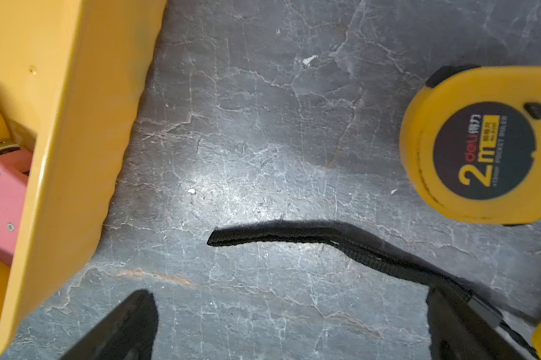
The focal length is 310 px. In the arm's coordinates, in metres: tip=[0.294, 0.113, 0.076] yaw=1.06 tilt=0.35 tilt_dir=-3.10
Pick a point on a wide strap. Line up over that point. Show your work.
Wide strap: at (331, 241)
Going straight down, the gripper lands at: (315, 220)
Error right in the picture ≈ 0.009 m
Error up in the picture ≈ -0.009 m
Picture right, in the arm's axes = (cos(yaw), sin(yaw)) = (cos(1.06), sin(1.06)) = (0.489, 0.872)
Picture up, in the arm's axes = (-sin(yaw), cos(yaw)) = (-0.872, 0.489)
Move = error right × picture right + error up × picture up = 0.009 × (0.489, 0.872) + (-0.009) × (-0.872, 0.489) = (0.012, 0.003) m
Goal = tip + move = (0.294, 0.113) + (0.012, 0.003) = (0.306, 0.116) m
Length of the move = √(0.012² + 0.003²) = 0.012 m
Already lined up (within 0.02 m)? 0.012 < 0.02, so yes
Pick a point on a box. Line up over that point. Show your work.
Box: at (94, 112)
Going straight down, the gripper lands at: (315, 220)
Error right in the picture ≈ -0.088 m
Error up in the picture ≈ 0.056 m
Picture right, in the arm's axes = (cos(yaw), sin(yaw)) = (cos(1.06), sin(1.06)) = (0.489, 0.872)
Picture up, in the arm's axes = (-sin(yaw), cos(yaw)) = (-0.872, 0.489)
Move = error right × picture right + error up × picture up = -0.088 × (0.489, 0.872) + 0.056 × (-0.872, 0.489) = (-0.092, -0.049) m
Goal = tip + move = (0.294, 0.113) + (-0.092, -0.049) = (0.202, 0.064) m
Length of the move = √((-0.092)² + (-0.049)²) = 0.104 m
Already lined up (within 0.02 m)? 0.104 ≥ 0.02, so no
